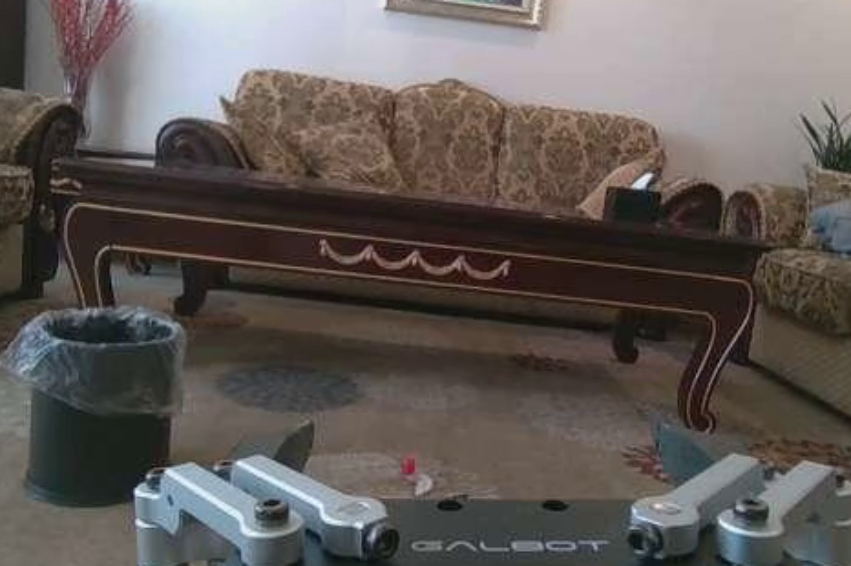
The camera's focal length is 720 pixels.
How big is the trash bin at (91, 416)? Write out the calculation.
Physical span ~ 33.1 cm
Opposite edges: (91, 309), (91, 504)
Span in pixels = 504 - 309 = 195 px
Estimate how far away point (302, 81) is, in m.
3.38
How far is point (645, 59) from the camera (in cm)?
366.8
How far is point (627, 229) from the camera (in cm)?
167.4
